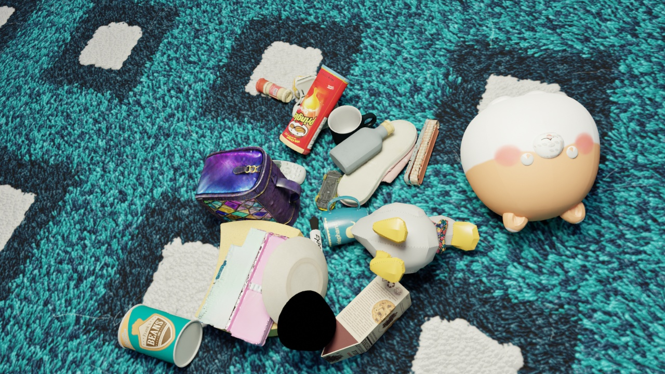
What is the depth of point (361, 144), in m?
1.108
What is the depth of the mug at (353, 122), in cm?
119.8
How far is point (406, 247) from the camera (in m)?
0.901
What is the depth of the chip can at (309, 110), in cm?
119.7
